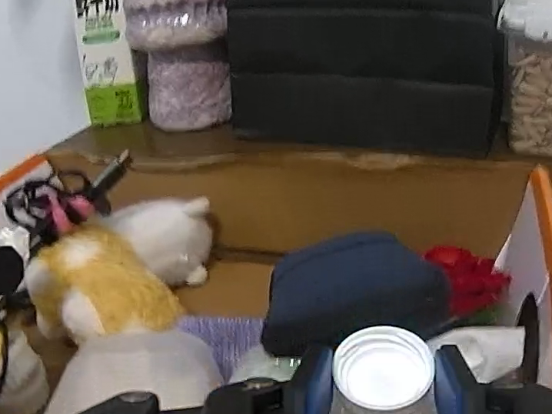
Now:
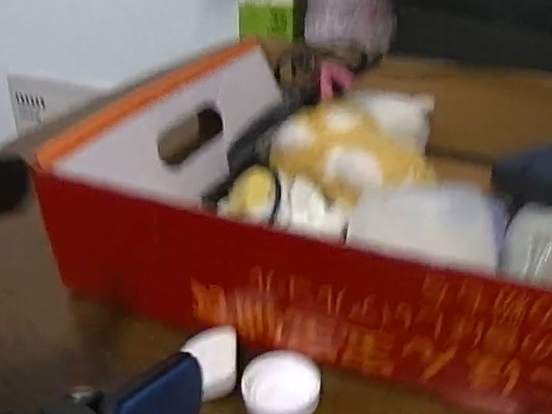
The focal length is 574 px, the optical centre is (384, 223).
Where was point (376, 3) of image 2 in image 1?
[212, 70]
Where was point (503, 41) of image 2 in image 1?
[339, 94]
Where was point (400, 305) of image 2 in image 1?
out of view
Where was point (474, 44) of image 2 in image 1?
[309, 102]
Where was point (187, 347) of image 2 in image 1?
out of view
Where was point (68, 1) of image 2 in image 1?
out of view
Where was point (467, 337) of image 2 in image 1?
out of view
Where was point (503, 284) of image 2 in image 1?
out of view
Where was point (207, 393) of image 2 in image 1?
out of view
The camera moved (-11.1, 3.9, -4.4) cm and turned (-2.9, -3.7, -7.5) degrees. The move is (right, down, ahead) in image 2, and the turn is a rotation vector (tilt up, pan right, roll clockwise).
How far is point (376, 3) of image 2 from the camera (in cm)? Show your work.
In image 1: (212, 70)
Lens distortion: too large to triangulate
Estimated depth ≈ 61.1 cm
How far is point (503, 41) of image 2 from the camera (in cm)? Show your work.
In image 1: (339, 94)
Lens distortion: too large to triangulate
Estimated depth ≈ 54.9 cm
